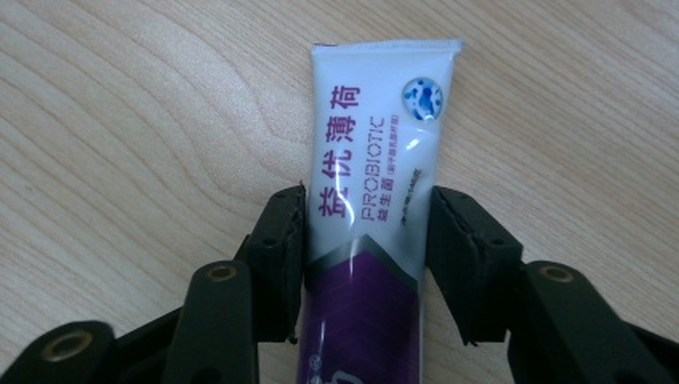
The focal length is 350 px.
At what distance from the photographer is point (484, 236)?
70 millimetres

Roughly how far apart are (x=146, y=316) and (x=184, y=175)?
46 mm

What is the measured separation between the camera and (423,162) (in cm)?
9.9

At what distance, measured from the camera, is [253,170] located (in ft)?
0.374

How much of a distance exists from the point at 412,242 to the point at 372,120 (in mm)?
35

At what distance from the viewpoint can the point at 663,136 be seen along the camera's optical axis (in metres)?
0.115

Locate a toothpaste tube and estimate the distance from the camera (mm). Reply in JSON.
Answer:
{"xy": [373, 160], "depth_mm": 94}

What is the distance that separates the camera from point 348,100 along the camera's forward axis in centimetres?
9.9

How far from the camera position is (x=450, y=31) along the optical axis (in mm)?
118

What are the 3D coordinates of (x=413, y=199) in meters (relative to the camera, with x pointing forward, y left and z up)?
(0.088, -0.019, -0.002)

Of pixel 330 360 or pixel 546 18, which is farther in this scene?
pixel 546 18

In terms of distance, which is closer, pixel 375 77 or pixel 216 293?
pixel 216 293

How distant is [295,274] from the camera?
0.078 m

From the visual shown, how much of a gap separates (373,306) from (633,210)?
0.318 feet

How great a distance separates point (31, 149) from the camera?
0.115m

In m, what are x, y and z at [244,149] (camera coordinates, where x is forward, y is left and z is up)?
(0.115, 0.031, 0.014)

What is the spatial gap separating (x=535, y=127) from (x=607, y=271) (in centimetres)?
5.2

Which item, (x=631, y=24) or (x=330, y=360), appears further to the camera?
(x=631, y=24)
